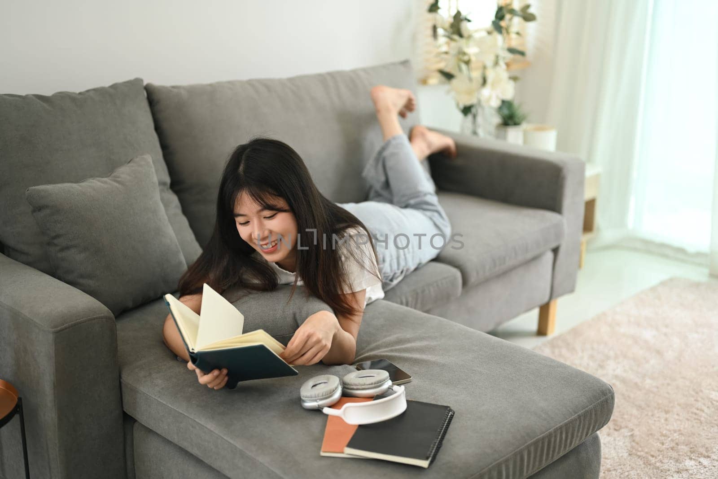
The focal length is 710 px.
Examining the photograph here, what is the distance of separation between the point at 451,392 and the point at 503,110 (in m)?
2.02

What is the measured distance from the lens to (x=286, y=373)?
1323mm

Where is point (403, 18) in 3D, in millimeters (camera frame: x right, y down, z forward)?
(195, -965, 3098)

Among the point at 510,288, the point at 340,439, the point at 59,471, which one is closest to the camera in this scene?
the point at 340,439

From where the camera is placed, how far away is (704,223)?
10.7 ft

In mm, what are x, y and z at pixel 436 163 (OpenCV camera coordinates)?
(305, -301, 2791)

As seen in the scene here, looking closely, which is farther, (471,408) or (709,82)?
(709,82)

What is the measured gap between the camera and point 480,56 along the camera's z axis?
114 inches

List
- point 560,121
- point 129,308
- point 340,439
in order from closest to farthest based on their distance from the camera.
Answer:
point 340,439 → point 129,308 → point 560,121

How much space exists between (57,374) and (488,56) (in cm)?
212

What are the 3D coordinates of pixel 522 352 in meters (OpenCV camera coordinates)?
(0.36, 0.25, 1.55)

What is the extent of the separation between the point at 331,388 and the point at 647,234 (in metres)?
2.58

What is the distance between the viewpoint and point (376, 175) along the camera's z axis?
7.77 ft

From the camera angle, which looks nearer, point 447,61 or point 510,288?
point 510,288

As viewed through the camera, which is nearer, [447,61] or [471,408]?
[471,408]

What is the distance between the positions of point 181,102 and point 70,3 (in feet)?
1.46

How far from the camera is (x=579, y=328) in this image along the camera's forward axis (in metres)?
2.61

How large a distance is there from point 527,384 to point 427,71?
215 cm

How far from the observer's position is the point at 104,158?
1.80 metres

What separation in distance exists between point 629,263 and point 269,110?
1971mm

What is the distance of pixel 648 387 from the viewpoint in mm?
2189

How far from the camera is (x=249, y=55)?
2.58m

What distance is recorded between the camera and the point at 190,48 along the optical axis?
240 cm
